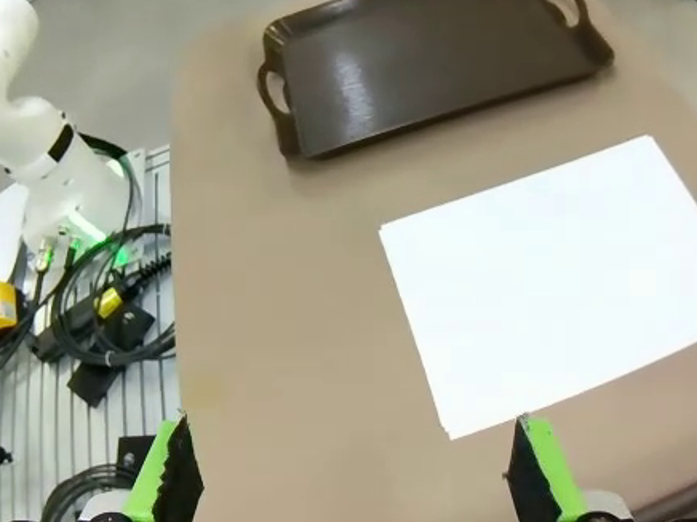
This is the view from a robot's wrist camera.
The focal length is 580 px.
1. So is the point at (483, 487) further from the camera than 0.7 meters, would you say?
No.
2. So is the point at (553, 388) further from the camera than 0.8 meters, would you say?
No.
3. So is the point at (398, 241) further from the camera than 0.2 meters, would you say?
Yes.
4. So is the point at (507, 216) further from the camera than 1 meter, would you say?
No.
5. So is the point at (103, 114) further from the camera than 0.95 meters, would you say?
Yes.
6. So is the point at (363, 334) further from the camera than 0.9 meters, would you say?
No.
